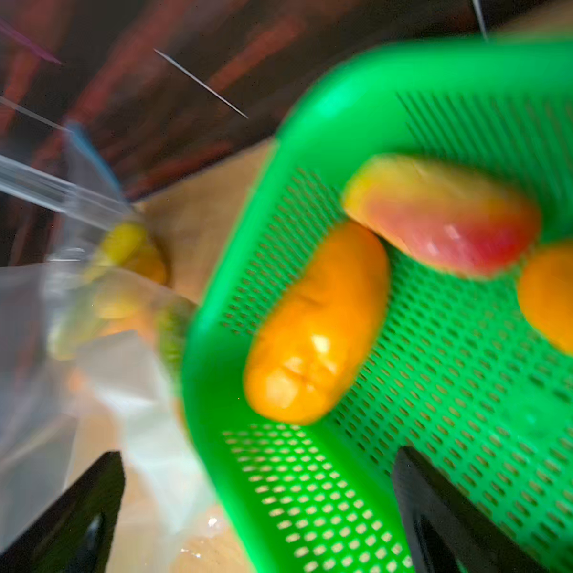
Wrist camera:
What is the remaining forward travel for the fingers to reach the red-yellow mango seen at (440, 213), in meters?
0.118 meters

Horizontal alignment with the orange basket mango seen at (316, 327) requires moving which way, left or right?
right

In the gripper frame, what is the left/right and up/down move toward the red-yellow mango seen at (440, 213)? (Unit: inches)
right 4.2 inches; up 1.6 inches

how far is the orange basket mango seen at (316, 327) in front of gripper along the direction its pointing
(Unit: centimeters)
11.7 centimeters

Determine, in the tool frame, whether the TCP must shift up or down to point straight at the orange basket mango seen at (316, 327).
down

